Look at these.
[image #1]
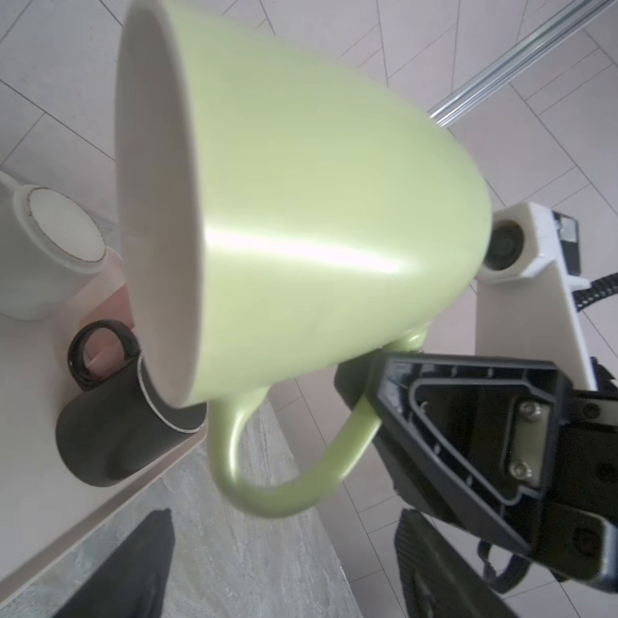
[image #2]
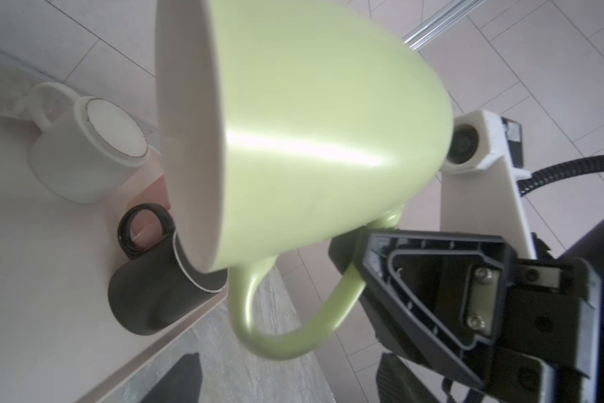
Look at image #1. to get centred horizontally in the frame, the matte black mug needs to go right.
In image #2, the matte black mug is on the left.
